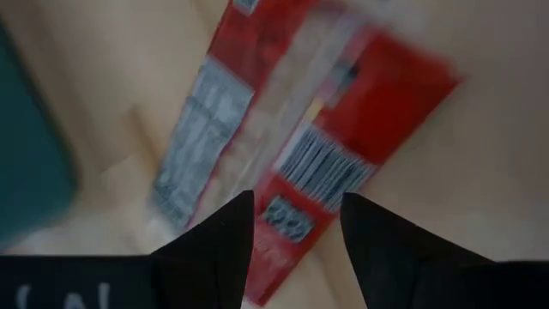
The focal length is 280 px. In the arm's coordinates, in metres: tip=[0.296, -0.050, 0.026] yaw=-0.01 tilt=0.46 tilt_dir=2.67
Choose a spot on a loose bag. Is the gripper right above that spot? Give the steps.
Loose bag: pixel (326, 129)
Spot straight below the gripper: (317, 192)
Gap right in the image ≈ 0.005 m
Gap up in the image ≈ 0.029 m
Image right, in the arm's axes = (cos(yaw), sin(yaw)) = (cos(-0.01), sin(-0.01)) = (1.000, -0.010)
Image up, in the arm's axes = (-sin(yaw), cos(yaw)) = (0.010, 1.000)
Move = gap right * image right + gap up * image up = 0.005 * (1.000, -0.010) + 0.029 * (0.010, 1.000) = (0.005, 0.029) m
Goal = tip + move = (0.296, -0.050) + (0.005, 0.029) = (0.301, -0.021) m
Length of the move = sqrt(0.005^2 + 0.029^2) = 0.029 m
Lined up (within 0.02 m)? 0.029 >= 0.02, so no
